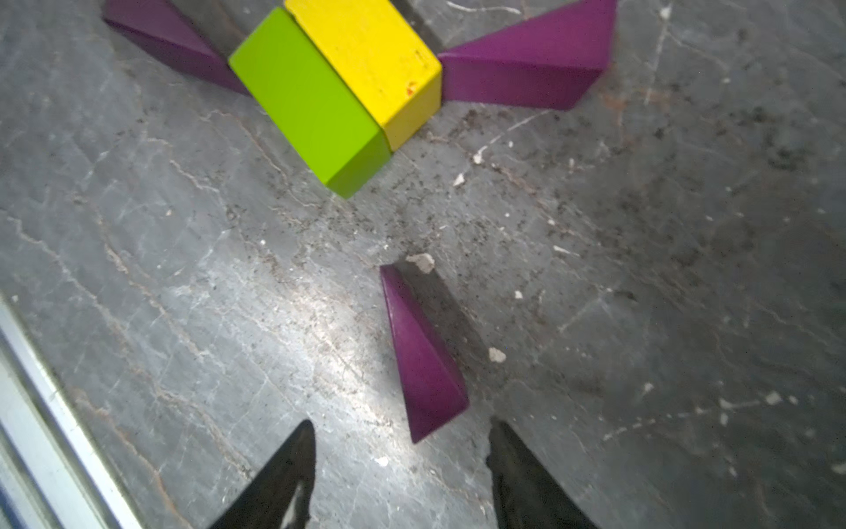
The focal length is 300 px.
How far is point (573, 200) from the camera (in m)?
0.130
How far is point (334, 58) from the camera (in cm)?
11.0
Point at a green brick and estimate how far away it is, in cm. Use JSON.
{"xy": [289, 78], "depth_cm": 11.1}
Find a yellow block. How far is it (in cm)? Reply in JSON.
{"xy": [371, 46], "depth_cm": 10.8}
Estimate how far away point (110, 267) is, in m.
0.153
